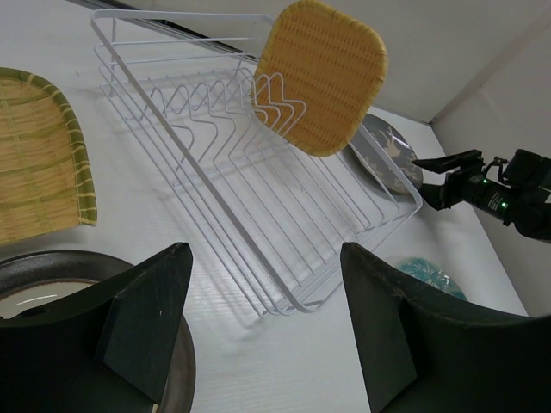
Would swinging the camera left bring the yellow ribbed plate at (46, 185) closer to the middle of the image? yes
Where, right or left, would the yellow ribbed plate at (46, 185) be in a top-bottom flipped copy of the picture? left
